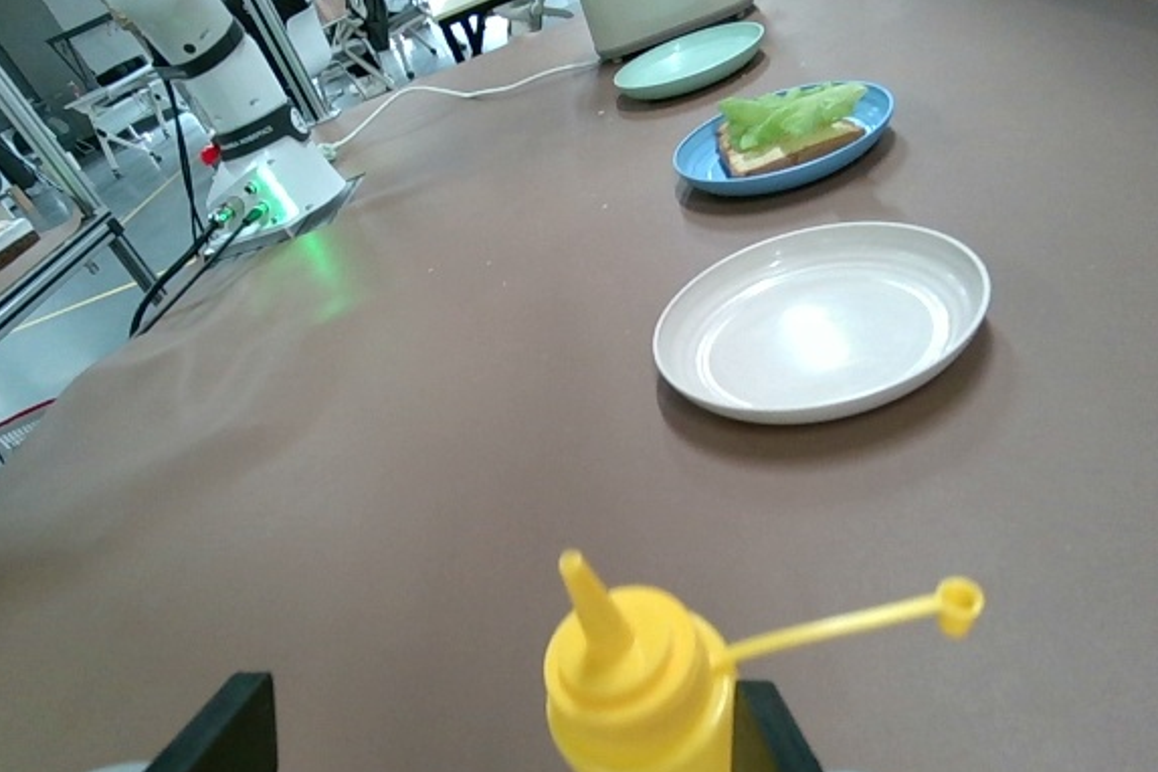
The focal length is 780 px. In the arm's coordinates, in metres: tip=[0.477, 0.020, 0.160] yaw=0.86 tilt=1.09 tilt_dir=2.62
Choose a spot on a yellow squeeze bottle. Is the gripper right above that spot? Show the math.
Yellow squeeze bottle: pixel (647, 730)
Going straight down, the gripper lands at: (560, 763)
Gap right in the picture ≈ 0.023 m
Gap up in the picture ≈ -0.001 m
Picture right, in the arm's axes = (cos(yaw), sin(yaw)) = (cos(0.86), sin(0.86)) = (0.652, 0.758)
Picture up, in the arm's axes = (-sin(yaw), cos(yaw)) = (-0.758, 0.652)
Move = gap right × picture right + gap up × picture up = 0.023 × (0.652, 0.758) + (-0.001) × (-0.758, 0.652) = (0.016, 0.017) m
Target = tip + move = (0.477, 0.020) + (0.016, 0.017) = (0.493, 0.037) m
Length of the move = √(0.016² + 0.017²) = 0.023 m
Lined up (within 0.02 m)? 0.023 ≥ 0.02, so no
